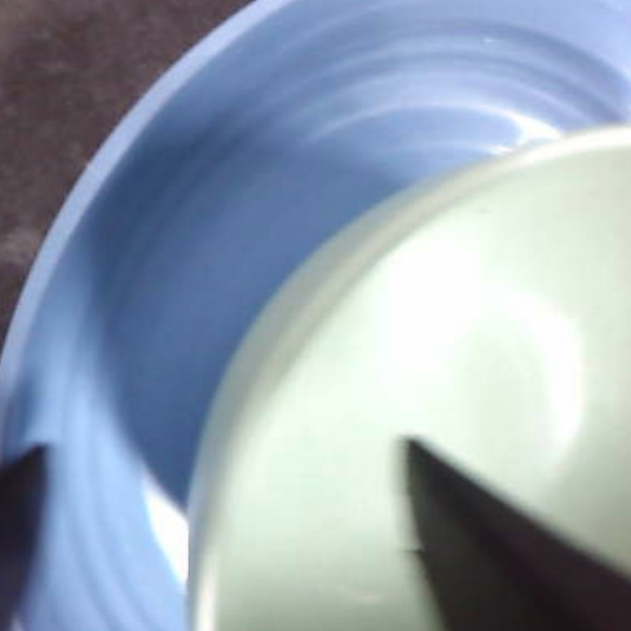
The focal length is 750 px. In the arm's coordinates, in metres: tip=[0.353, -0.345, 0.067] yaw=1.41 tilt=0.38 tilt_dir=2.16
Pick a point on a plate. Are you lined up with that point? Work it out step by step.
Plate: at (233, 180)
Where the gripper would land: (190, 411)
Gap right in the picture ≈ 0.008 m
Gap up in the picture ≈ 0.046 m
Picture right, in the arm's axes = (cos(yaw), sin(yaw)) = (cos(1.41), sin(1.41)) = (0.160, 0.987)
Picture up, in the arm's axes = (-sin(yaw), cos(yaw)) = (-0.987, 0.160)
Move = gap right × picture right + gap up × picture up = 0.008 × (0.160, 0.987) + 0.046 × (-0.987, 0.160) = (-0.044, 0.015) m
Target = tip + move = (0.353, -0.345) + (-0.044, 0.015) = (0.309, -0.330) m
Length of the move = √((-0.044)² + 0.015²) = 0.046 m
Lined up (within 0.02 m)? 0.046 ≥ 0.02, so no
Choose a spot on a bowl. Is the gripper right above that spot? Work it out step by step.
Bowl: at (514, 412)
Where the gripper would land: (190, 411)
Gap right in the picture ≈ 0.075 m
Gap up in the picture ≈ -0.006 m
Picture right, in the arm's axes = (cos(yaw), sin(yaw)) = (cos(1.41), sin(1.41)) = (0.160, 0.987)
Picture up, in the arm's axes = (-sin(yaw), cos(yaw)) = (-0.987, 0.160)
Move = gap right × picture right + gap up × picture up = 0.075 × (0.160, 0.987) + (-0.006) × (-0.987, 0.160) = (0.018, 0.073) m
Target = tip + move = (0.353, -0.345) + (0.018, 0.073) = (0.371, -0.272) m
Length of the move = √(0.018² + 0.073²) = 0.075 m
Lined up (within 0.02 m)? 0.075 ≥ 0.02, so no
